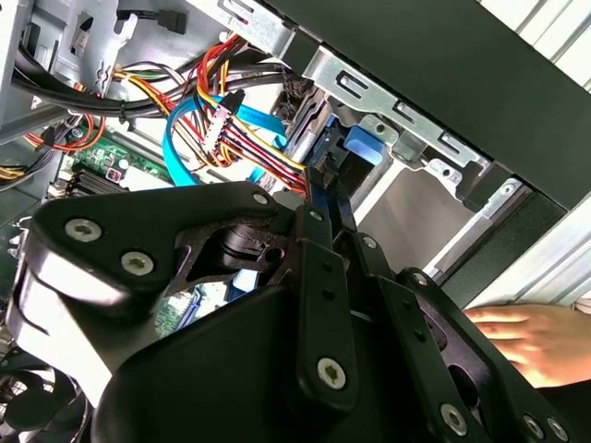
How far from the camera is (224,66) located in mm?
217

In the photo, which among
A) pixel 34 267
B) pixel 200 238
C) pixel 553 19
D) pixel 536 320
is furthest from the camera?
pixel 536 320

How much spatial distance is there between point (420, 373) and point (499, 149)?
0.104 m

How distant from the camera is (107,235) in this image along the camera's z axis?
0.072 meters

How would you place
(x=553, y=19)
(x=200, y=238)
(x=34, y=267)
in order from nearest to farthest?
(x=34, y=267) < (x=200, y=238) < (x=553, y=19)

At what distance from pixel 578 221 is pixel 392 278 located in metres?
0.338

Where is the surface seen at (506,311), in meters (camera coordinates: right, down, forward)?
(0.229, 0.099, 0.390)

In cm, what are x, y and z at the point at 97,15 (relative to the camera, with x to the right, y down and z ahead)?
(-12.0, -12.4, 21.9)

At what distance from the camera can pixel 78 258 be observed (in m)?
0.065

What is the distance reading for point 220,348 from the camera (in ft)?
0.226

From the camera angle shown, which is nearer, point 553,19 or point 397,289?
point 397,289

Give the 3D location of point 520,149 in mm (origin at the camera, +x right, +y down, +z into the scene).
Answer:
(88, -27, 140)

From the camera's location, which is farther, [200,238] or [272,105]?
[272,105]

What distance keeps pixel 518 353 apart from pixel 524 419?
35.3 cm

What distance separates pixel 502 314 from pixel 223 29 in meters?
0.389

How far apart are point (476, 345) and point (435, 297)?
18mm

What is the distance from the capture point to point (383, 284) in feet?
0.329

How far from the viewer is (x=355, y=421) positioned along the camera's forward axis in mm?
67

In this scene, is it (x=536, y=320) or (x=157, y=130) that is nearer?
(x=157, y=130)

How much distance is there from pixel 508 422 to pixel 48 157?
1.133 ft

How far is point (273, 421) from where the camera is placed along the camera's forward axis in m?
0.061

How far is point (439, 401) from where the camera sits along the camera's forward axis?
6.9 centimetres

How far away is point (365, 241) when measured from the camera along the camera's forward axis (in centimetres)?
12.7
